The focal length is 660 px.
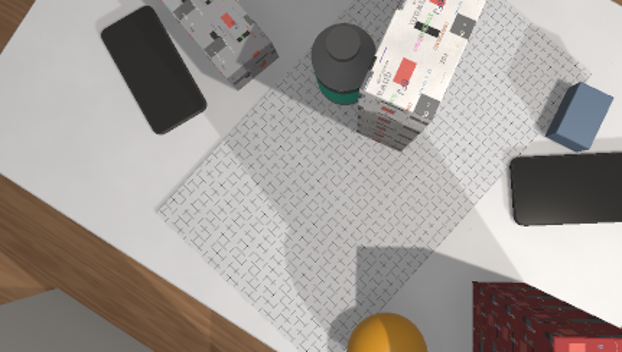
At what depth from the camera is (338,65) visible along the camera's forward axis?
1.944ft

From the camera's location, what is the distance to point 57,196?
2.476 ft

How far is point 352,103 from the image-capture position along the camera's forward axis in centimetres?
72.6

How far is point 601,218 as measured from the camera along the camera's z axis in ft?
2.314

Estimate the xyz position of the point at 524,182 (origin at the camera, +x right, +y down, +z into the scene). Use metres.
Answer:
(0.231, 0.006, 0.712)

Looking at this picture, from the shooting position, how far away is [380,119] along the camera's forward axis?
0.541 meters

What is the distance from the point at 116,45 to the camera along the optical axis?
0.749 metres

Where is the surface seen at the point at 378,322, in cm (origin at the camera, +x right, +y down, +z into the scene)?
(6.7, 14.5, 66.8)

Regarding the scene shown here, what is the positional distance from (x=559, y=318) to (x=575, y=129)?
0.251 m

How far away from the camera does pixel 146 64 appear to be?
2.446 ft

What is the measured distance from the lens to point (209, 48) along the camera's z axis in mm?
674

